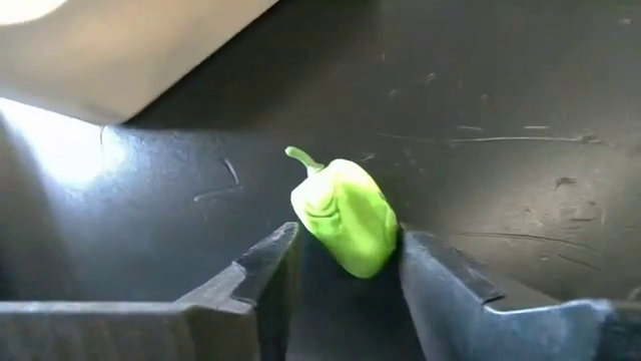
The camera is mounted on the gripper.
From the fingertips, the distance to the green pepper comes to 18 mm.
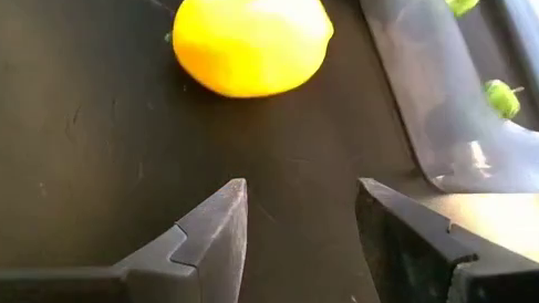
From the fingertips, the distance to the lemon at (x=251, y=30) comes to 69 mm.
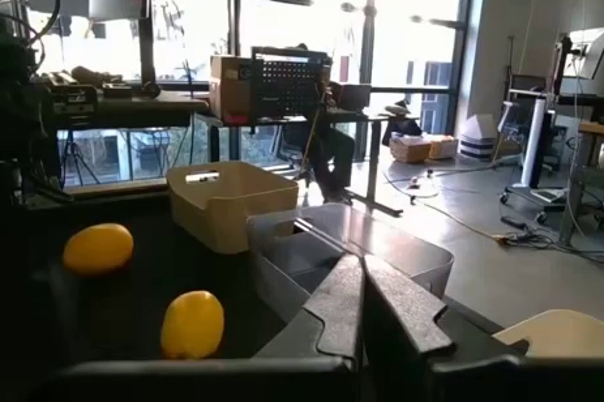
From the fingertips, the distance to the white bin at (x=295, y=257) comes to 411 mm.
